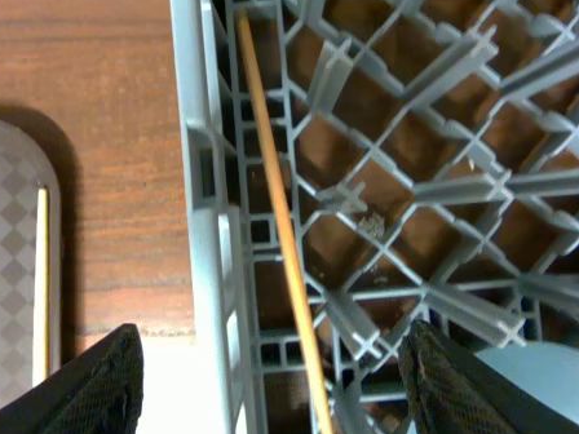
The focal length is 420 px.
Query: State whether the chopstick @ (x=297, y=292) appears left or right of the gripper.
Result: Right
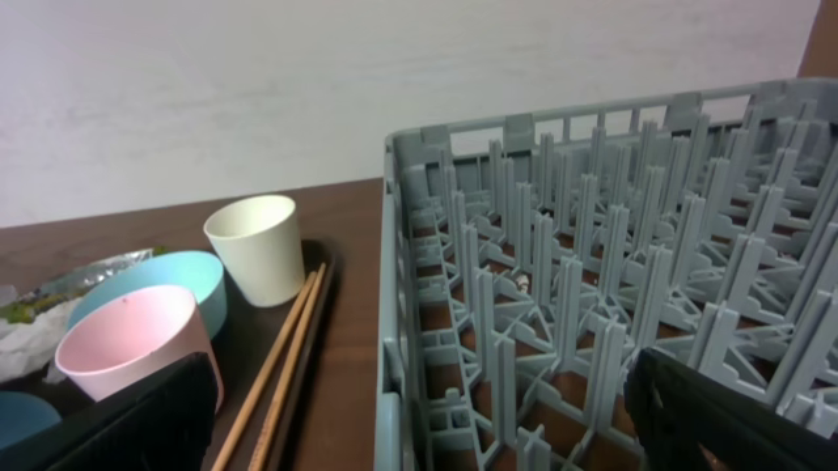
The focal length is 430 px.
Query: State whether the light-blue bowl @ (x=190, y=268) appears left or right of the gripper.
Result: Left
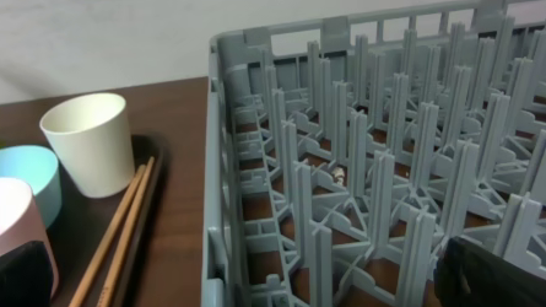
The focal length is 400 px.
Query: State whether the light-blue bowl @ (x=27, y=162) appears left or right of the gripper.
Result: Left
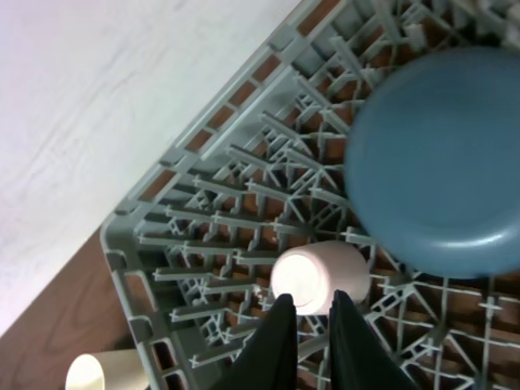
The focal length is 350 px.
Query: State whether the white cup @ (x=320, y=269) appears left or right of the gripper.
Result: Right
